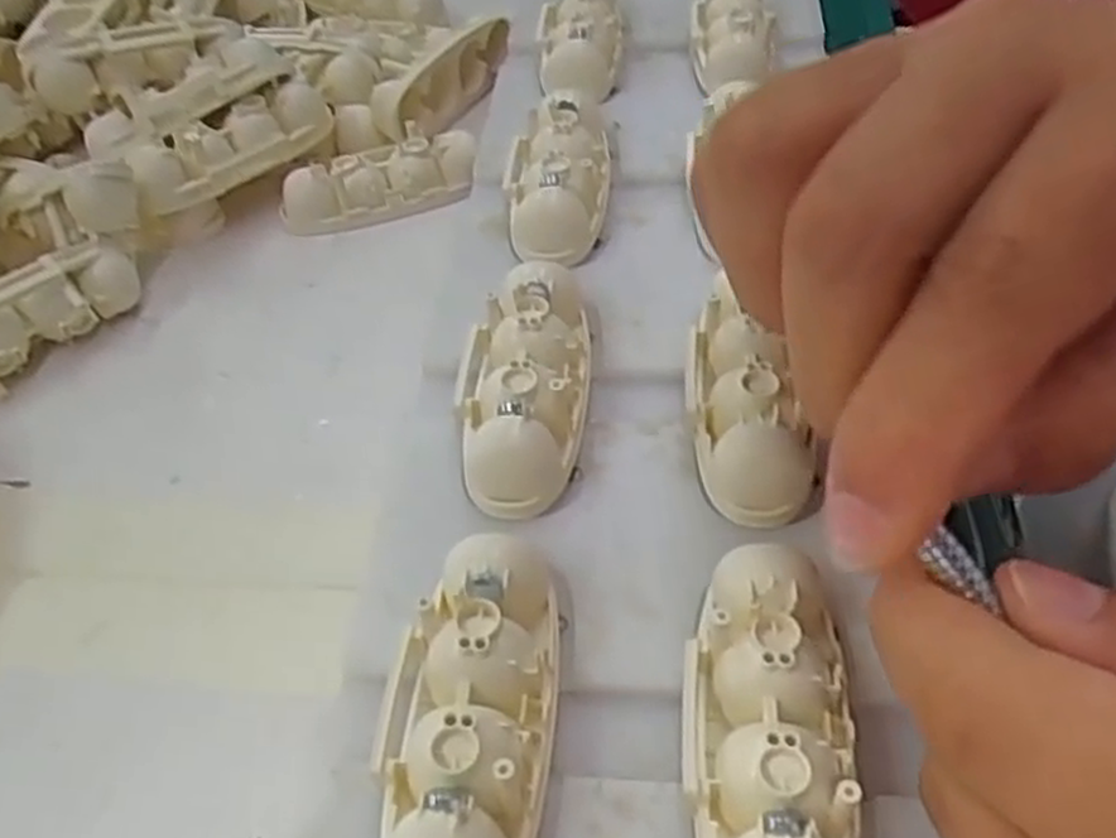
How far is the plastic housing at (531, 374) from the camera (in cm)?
19.8
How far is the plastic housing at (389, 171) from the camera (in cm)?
28.9
